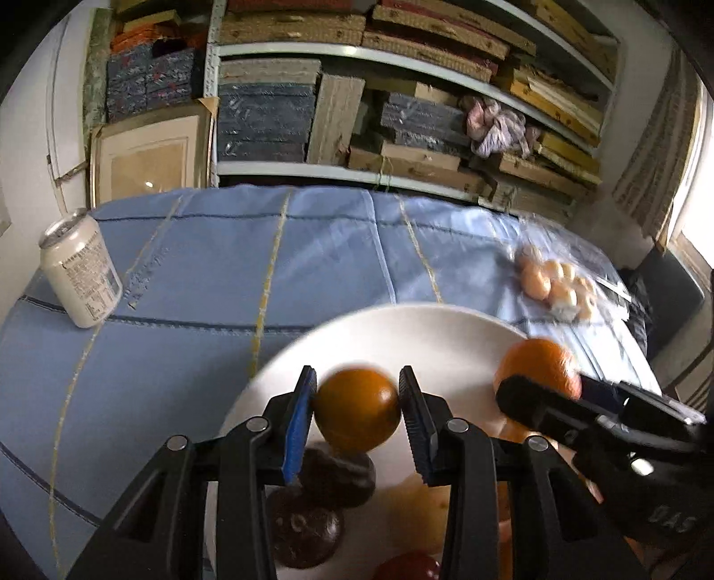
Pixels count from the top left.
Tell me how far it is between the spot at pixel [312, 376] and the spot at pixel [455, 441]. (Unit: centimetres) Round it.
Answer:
6 cm
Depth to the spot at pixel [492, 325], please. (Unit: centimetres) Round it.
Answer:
19 cm
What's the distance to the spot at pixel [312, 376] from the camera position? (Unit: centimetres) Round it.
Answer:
11 cm
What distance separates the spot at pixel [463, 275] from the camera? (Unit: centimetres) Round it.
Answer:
29 cm
